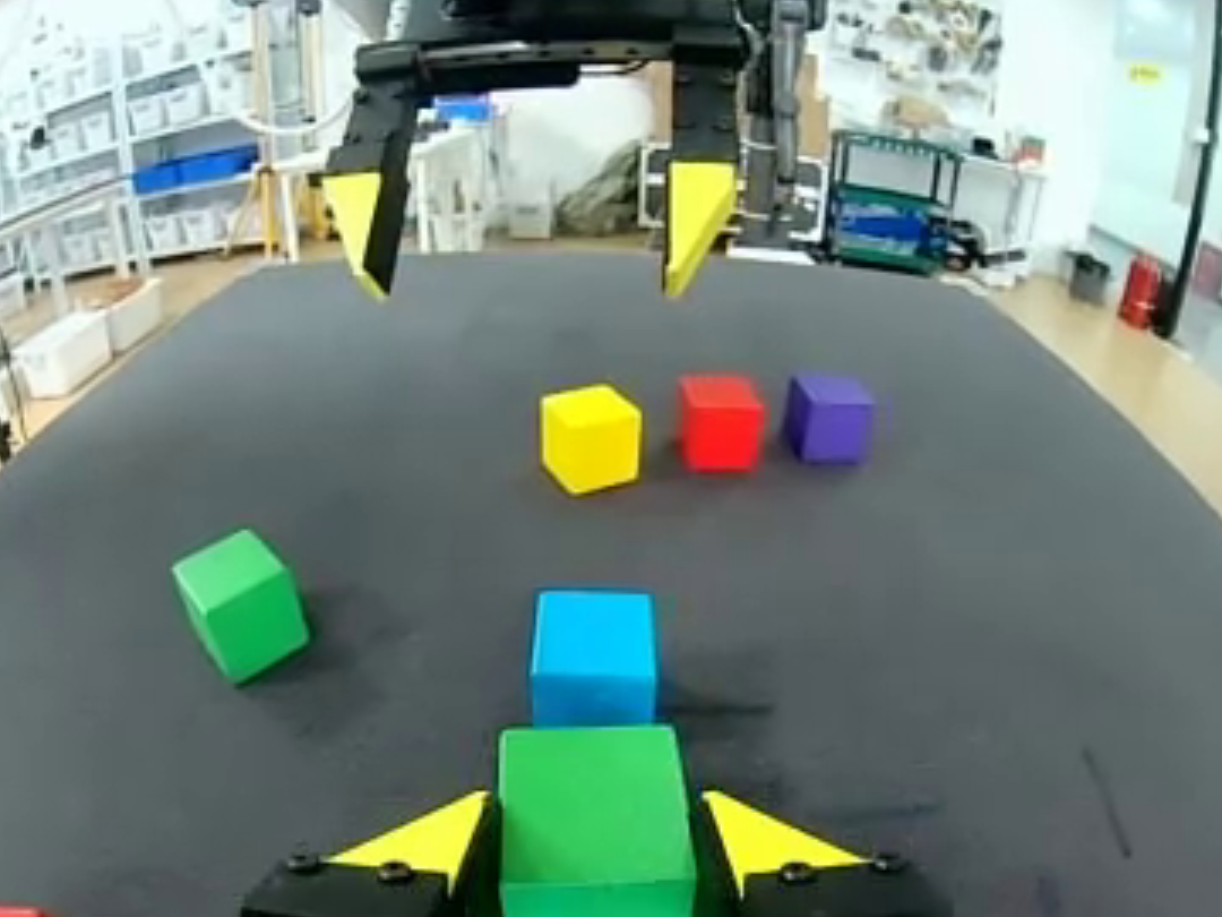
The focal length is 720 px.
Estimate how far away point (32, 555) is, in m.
0.234
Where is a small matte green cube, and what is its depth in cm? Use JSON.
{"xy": [235, 585], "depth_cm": 18.6}
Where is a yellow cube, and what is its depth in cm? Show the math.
Pixel: (588, 429)
Opposite edges: (590, 388), (590, 490)
Size in the image = 490 − 388 = 102 px
Physical size ≈ 4.2 cm
Distance = focal length × physical size ÷ size in the image = 720 × 4.2 ÷ 102 = 29.6 cm
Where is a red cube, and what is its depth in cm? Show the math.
Pixel: (724, 416)
Opposite edges: (721, 378), (721, 470)
Size in the image = 470 − 378 = 92 px
Physical size ≈ 3.9 cm
Distance = focal length × physical size ÷ size in the image = 720 × 3.9 ÷ 92 = 30.5 cm
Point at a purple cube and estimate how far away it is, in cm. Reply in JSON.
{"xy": [829, 412], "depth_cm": 29.7}
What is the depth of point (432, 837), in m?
0.087
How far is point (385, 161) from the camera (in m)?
0.195
